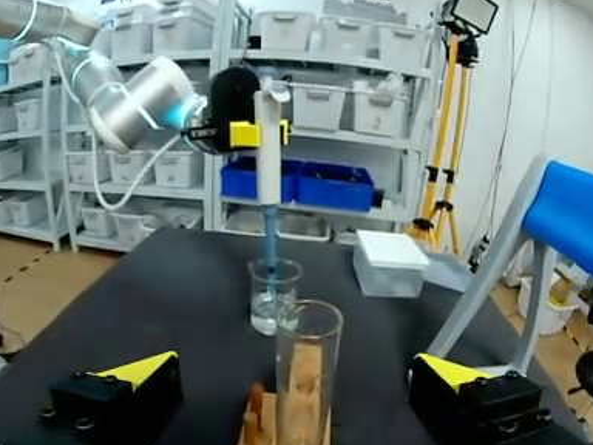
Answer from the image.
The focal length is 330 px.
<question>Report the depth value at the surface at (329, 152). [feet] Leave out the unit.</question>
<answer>7.5</answer>
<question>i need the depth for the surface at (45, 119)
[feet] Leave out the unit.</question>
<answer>5.7</answer>
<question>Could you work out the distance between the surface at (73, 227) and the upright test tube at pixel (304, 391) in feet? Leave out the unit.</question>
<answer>8.5</answer>
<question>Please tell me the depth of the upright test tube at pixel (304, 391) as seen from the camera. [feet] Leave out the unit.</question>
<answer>0.3</answer>
